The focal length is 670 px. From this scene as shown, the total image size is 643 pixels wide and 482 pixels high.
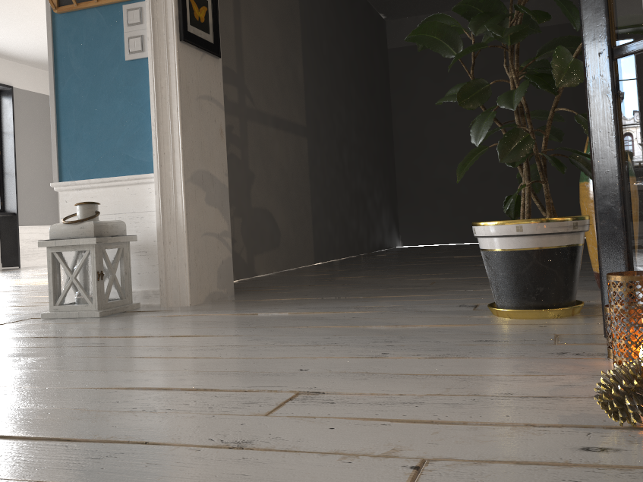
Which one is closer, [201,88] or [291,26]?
[201,88]

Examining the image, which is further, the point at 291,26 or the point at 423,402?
the point at 291,26

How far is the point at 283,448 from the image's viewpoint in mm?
968

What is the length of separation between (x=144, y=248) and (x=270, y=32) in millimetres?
2611

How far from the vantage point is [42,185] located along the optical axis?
1027 centimetres

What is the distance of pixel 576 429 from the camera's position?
3.17ft

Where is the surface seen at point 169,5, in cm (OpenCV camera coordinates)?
(-68, -105, 295)

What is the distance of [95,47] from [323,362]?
224cm

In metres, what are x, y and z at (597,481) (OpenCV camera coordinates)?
(0.31, 0.27, 0.77)

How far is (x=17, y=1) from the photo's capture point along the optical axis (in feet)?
24.1

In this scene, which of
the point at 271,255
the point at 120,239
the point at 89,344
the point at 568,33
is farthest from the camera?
the point at 568,33

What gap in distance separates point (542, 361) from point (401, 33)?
788cm

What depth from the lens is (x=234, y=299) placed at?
124 inches

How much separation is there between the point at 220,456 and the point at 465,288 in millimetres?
2150

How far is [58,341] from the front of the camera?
85.5 inches

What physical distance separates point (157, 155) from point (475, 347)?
6.09 feet

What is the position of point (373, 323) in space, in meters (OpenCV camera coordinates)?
(0.16, 0.26, 2.10)

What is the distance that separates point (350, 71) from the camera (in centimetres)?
704

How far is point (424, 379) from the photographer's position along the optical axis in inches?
51.9

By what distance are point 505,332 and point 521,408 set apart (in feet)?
2.45

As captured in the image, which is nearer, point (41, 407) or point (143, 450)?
point (143, 450)

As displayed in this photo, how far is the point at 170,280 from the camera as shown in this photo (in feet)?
9.80

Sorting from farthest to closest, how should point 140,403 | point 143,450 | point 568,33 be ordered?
point 568,33 → point 140,403 → point 143,450
